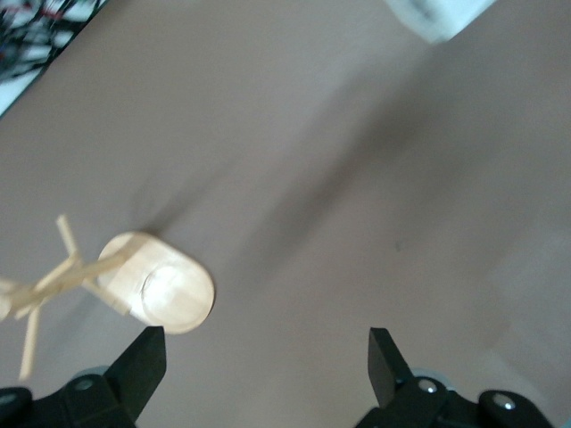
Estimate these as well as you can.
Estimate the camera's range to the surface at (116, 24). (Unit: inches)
23.7

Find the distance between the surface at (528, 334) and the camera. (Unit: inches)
27.1

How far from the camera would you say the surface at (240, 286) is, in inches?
25.2

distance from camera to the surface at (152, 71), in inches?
24.0

